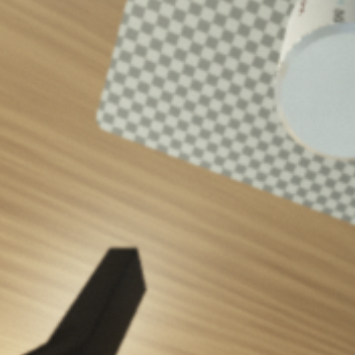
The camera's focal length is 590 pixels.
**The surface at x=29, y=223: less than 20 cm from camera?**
No.

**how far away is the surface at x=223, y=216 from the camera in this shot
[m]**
I'd estimate 0.473 m.

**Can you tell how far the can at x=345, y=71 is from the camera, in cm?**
It's roughly 27.9 cm from the lens.

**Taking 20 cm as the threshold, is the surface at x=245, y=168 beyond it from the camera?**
Yes.

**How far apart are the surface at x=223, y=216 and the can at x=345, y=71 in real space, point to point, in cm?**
I'd say 21.5 cm.

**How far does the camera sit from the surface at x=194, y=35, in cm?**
It's about 40.4 cm away.

